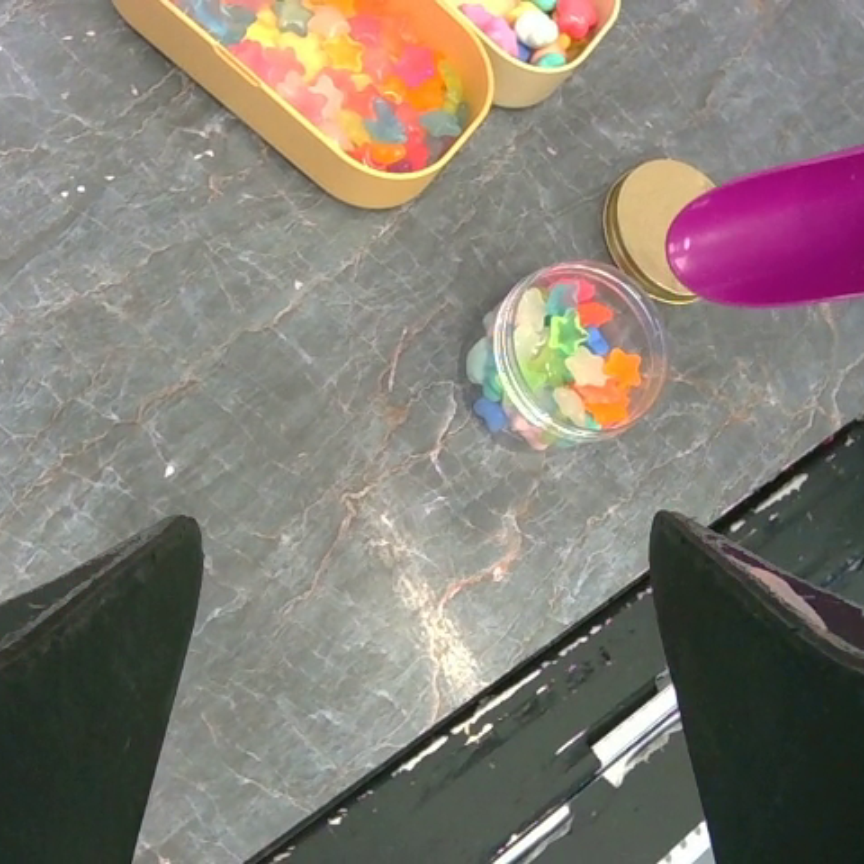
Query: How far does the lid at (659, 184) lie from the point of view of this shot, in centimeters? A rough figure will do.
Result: Approx. 44 cm
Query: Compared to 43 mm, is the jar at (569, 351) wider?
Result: Yep
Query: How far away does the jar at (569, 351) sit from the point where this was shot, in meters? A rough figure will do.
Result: Approx. 0.36 m
